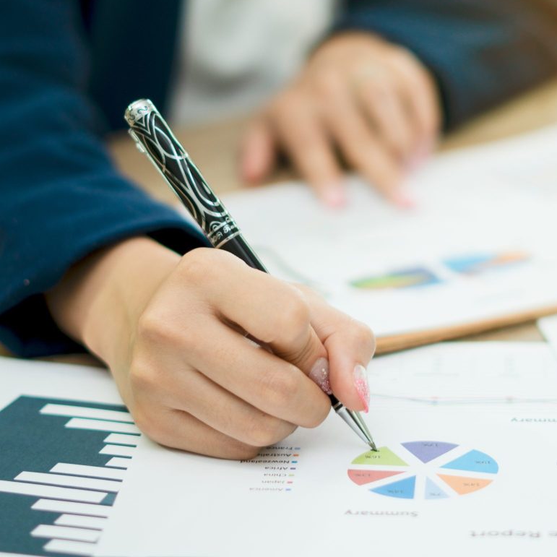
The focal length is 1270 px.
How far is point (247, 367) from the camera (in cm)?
36.1
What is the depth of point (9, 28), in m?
0.545
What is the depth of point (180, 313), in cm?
36.7
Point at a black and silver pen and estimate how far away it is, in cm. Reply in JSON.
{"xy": [204, 206], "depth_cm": 38.1}
